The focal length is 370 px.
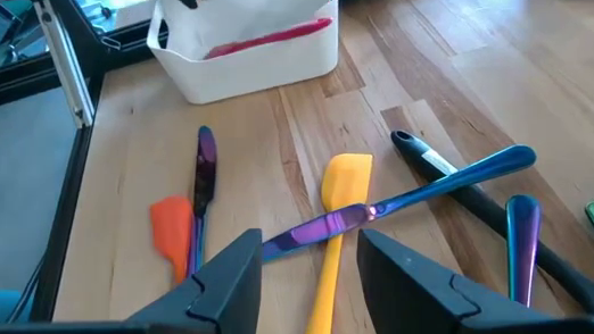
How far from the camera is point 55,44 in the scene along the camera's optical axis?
42.5 centimetres

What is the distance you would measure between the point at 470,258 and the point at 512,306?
8.47 inches

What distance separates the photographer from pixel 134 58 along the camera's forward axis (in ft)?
1.635

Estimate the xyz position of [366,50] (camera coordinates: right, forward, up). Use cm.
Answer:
(7.9, 42.4, 13.2)

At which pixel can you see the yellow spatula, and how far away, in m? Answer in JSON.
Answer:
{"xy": [332, 241], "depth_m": 0.277}

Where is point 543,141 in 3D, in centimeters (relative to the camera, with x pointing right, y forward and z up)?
(20.0, 30.6, 2.1)

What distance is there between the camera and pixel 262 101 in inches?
15.85

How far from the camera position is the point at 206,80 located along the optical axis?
38.9cm

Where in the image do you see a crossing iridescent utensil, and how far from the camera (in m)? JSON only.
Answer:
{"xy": [398, 201], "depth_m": 0.276}

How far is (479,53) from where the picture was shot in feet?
1.263

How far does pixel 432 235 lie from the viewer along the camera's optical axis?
27.3 centimetres

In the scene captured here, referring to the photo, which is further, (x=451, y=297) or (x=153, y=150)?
(x=153, y=150)

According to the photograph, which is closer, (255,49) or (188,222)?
(188,222)

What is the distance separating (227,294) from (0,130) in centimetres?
252.4

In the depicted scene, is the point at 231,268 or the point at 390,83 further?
the point at 390,83

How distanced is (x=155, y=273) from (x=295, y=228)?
0.400 feet

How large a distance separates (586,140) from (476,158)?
0.275 feet

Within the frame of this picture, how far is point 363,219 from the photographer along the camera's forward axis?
0.278 meters

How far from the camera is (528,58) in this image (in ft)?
1.205
